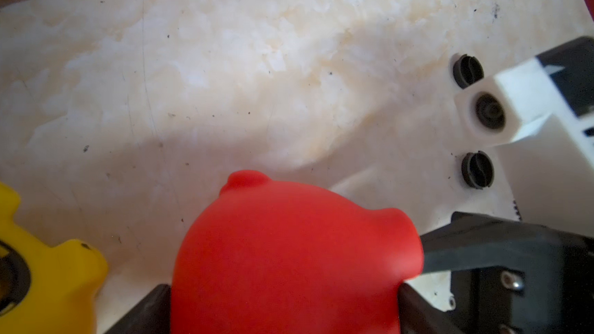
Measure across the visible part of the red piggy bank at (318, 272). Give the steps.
Actual size ≈ 9.0 cm
Edges: (174, 272), (420, 272)
Apparent size = 420 - 174 = 246 px
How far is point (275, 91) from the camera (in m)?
0.183
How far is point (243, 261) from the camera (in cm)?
7.5
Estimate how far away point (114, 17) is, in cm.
15.6
